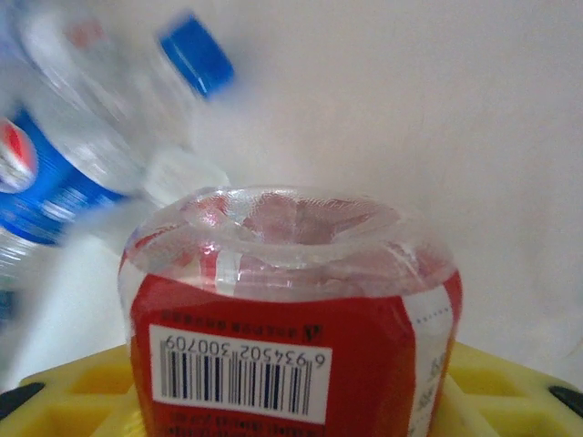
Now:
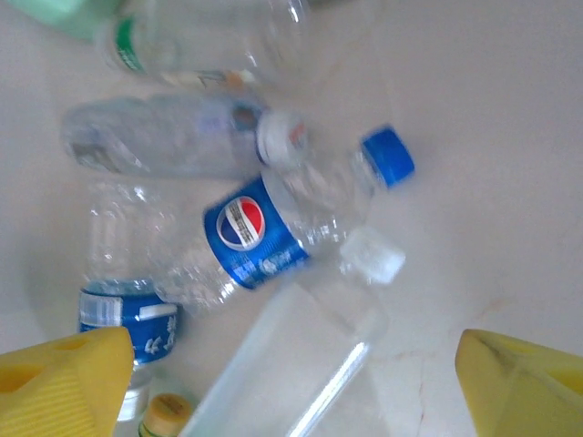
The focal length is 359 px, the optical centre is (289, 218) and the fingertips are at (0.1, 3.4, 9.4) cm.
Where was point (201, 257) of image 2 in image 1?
out of view
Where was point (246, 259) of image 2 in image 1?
[21, 203]
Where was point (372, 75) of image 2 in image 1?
out of view
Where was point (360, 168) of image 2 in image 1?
[169, 77]
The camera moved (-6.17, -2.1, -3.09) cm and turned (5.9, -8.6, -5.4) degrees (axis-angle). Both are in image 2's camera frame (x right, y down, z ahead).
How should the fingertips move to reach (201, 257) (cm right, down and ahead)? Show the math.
Same point in image 1: out of view, so can't triangulate
Depth by eye ≈ 19.2 cm
Right of the camera = (x - centre x) × depth / focal length = (201 - 289) × 19.2 / 359 = -4.7 cm
Down from the camera = (y - centre y) × depth / focal length = (257 - 218) × 19.2 / 359 = 2.1 cm
From the fingertips = (right, down, depth) - fingertips = (-4.7, 2.1, 19.2) - (0.1, 3.4, 9.4) = (-4.8, -1.3, 9.8) cm
Between the fingers? no
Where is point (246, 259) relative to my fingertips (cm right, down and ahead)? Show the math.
Same point in image 1: (21, 203)
Lens distortion: small
Without the rotation = (21, 203) rotated by (-5.9, 8.6, 5.4) degrees = (98, 219)
Shift in x = 98 - 246 = -148 px
Pixels from centre = 98 - 289 = -191 px
Depth = (focal length × move right - pixels from centre × move ahead) / shift = (359 × (-6.17) - (-191) × (-3.09)) / (-148) = (-2215.03 - 590.19) / (-148) = -2805.22 / (-148) = 19.0 cm
Right of the camera = (x - centre x) × depth / focal length = (246 - 289) × 19.0 / 359 = -2.3 cm
Down from the camera = (y - centre y) × depth / focal length = (259 - 218) × 19.0 / 359 = 2.2 cm
From the fingertips = (right, down, depth) - fingertips = (-2.3, 2.2, 19.0) - (0.1, 3.4, 9.4) = (-2.4, -1.2, 9.6) cm
Between the fingers? no
